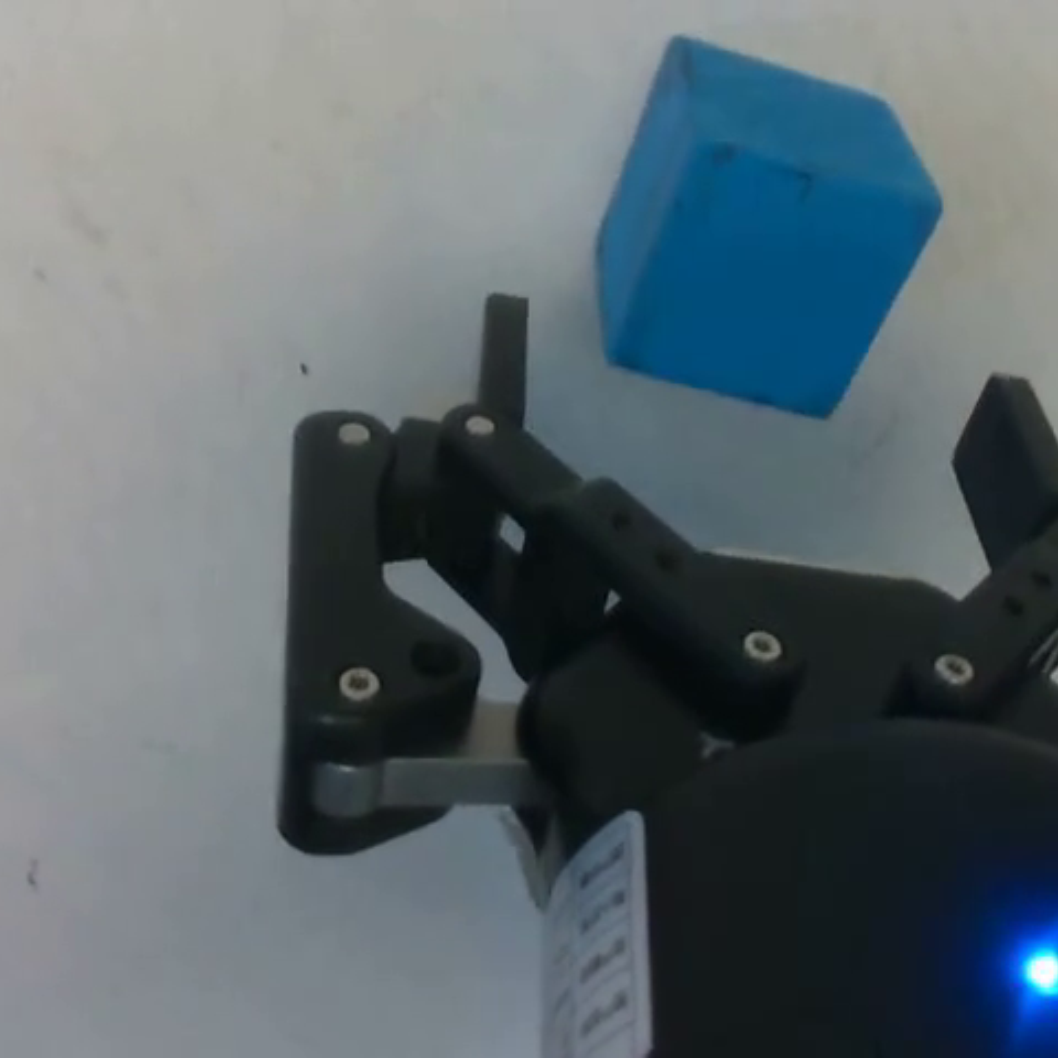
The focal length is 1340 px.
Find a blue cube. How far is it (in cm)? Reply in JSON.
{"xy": [765, 223], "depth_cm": 24.2}
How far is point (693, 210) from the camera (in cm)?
24.0
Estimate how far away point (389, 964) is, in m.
0.475
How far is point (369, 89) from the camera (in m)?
0.275
